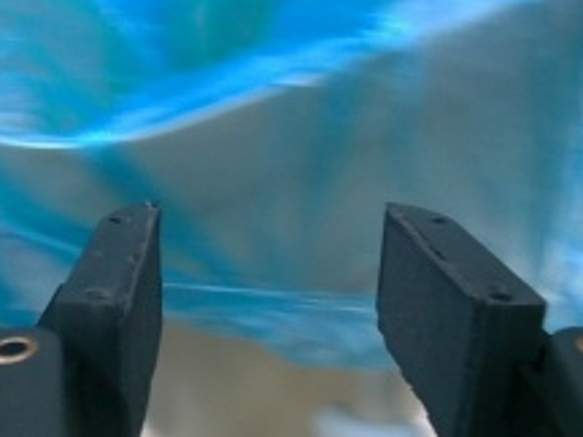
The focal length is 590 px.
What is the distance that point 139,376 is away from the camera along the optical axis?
80 mm

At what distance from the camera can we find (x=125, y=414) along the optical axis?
0.074m

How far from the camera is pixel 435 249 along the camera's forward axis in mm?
89

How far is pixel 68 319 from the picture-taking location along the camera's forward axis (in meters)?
0.069

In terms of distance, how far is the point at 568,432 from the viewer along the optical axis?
2.61 inches

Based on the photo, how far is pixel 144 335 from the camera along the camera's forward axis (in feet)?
0.275

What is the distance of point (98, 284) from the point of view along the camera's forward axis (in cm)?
7.4

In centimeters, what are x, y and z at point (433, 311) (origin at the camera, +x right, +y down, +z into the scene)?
(2.0, 1.3, 8.6)

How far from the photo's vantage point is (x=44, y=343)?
0.066 m

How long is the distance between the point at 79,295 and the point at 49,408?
0.057ft

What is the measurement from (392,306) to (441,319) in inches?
0.70

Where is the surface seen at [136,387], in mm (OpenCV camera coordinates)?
(-21, 23, 79)

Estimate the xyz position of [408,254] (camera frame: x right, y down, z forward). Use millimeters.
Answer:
(18, 6, 94)

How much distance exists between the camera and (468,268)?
0.273 feet
